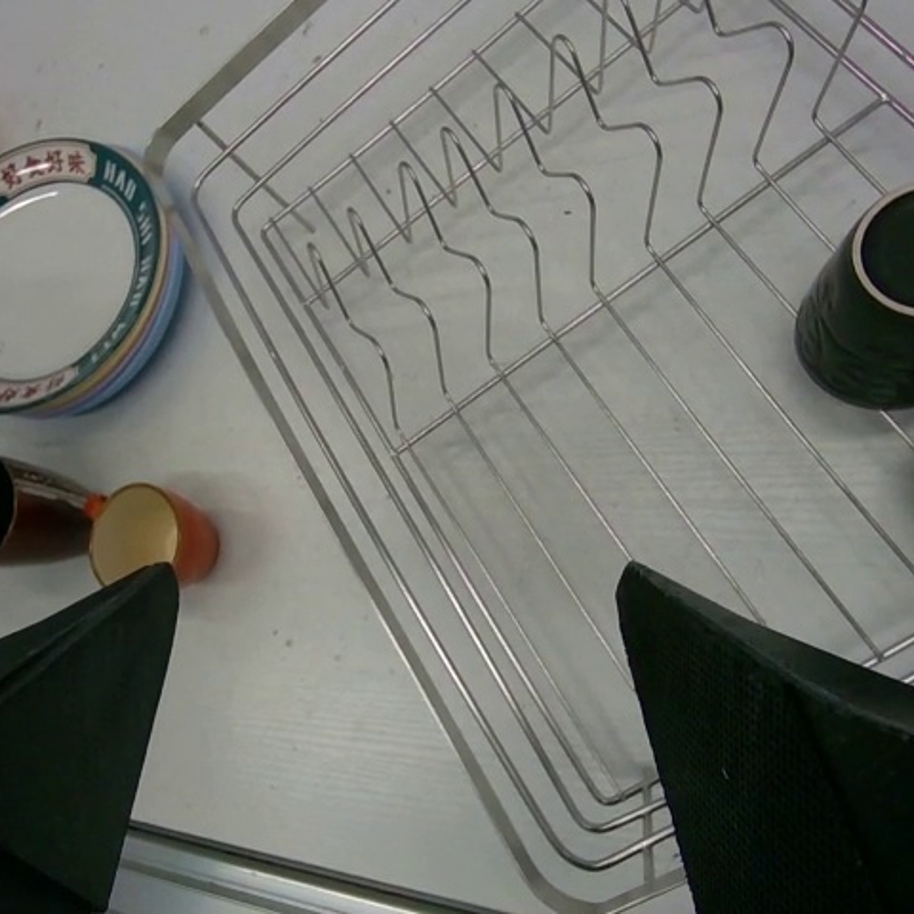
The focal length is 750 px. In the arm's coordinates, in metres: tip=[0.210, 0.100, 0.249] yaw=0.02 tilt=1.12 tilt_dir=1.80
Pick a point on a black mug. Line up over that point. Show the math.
Black mug: pixel (897, 313)
Spot straight below the gripper: (596, 593)
Gap right in the picture ≈ 0.118 m
Gap up in the picture ≈ 0.084 m
Picture right, in the arm's axes = (cos(yaw), sin(yaw)) = (cos(0.02), sin(0.02)) = (1.000, 0.020)
Picture up, in the arm's axes = (-sin(yaw), cos(yaw)) = (-0.020, 1.000)
Move = gap right × picture right + gap up × picture up = 0.118 × (1.000, 0.020) + 0.084 × (-0.020, 1.000) = (0.116, 0.086) m
New position = tip + move = (0.210, 0.100) + (0.116, 0.086) = (0.326, 0.186) m
Length of the move = √(0.116² + 0.086²) = 0.144 m
Lined up before the move (within 0.02 m)? 0.144 ≥ 0.02, so no
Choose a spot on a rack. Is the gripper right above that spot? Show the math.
Rack: pixel (507, 315)
Spot straight below the gripper: (596, 593)
Gap right in the picture ≈ -0.038 m
Gap up in the picture ≈ 0.149 m
Picture right, in the arm's axes = (cos(yaw), sin(yaw)) = (cos(0.02), sin(0.02)) = (1.000, 0.020)
Picture up, in the arm's axes = (-sin(yaw), cos(yaw)) = (-0.020, 1.000)
Move = gap right × picture right + gap up × picture up = -0.038 × (1.000, 0.020) + 0.149 × (-0.020, 1.000) = (-0.041, 0.148) m
New position = tip + move = (0.210, 0.100) + (-0.041, 0.148) = (0.169, 0.248) m
Length of the move = √((-0.041)² + 0.148²) = 0.154 m
Lined up (within 0.02 m)? 0.154 ≥ 0.02, so no
